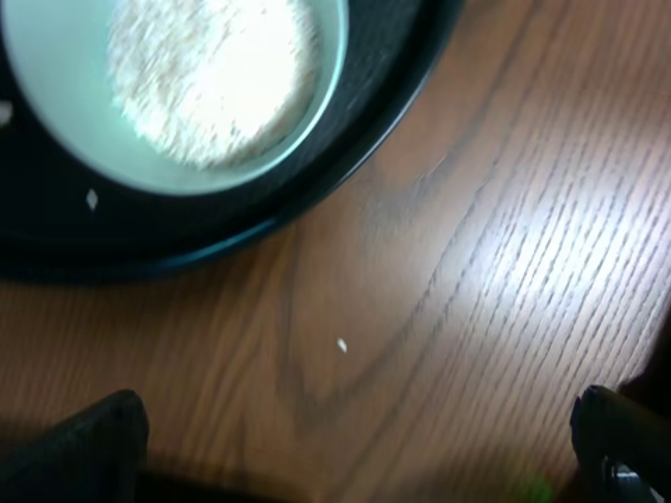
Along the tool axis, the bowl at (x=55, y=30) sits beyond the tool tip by 12.2 centimeters.
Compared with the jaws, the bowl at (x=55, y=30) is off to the left.
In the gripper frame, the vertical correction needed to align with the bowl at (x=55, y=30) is 7.3 centimeters up.
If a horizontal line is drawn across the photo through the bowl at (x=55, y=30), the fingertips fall below it.
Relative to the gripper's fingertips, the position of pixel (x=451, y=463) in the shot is lower.
